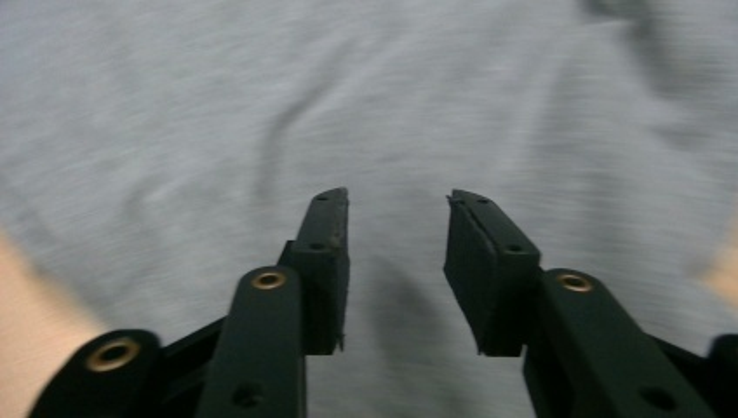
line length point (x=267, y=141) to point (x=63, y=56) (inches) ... 5
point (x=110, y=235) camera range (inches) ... 5
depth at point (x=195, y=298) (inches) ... 5
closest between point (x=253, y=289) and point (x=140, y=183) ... point (x=253, y=289)
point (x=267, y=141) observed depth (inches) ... 6
